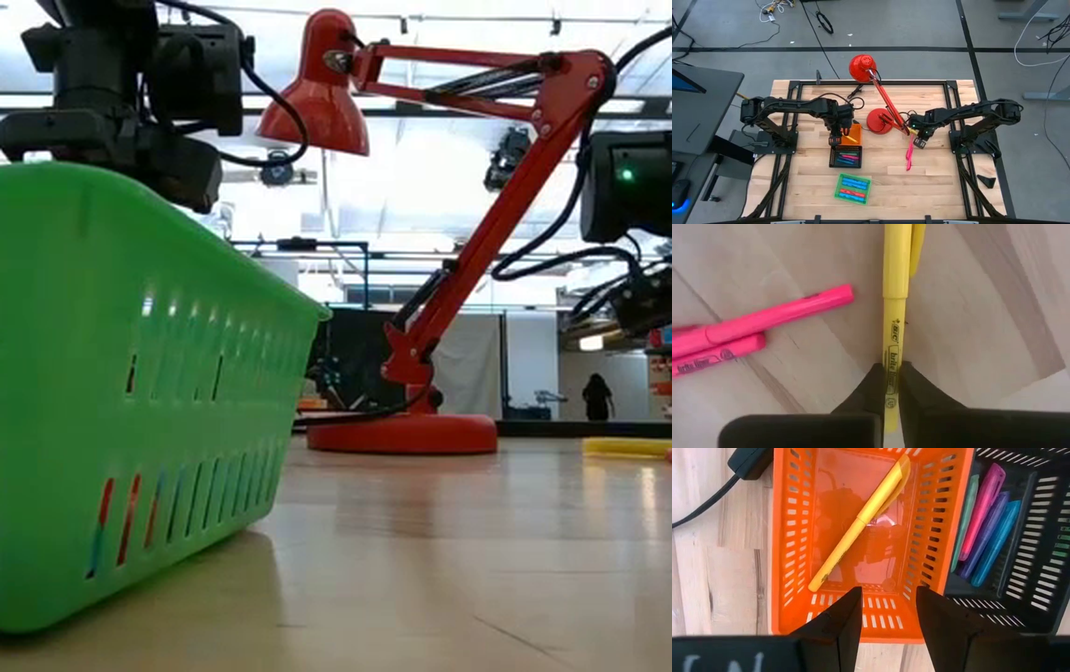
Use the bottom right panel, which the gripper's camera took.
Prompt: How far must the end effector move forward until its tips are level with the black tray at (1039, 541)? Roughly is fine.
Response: About 3 inches along the axis.

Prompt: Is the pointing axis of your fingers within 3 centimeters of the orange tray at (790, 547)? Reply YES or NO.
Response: NO

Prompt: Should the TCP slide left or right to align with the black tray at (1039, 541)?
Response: right

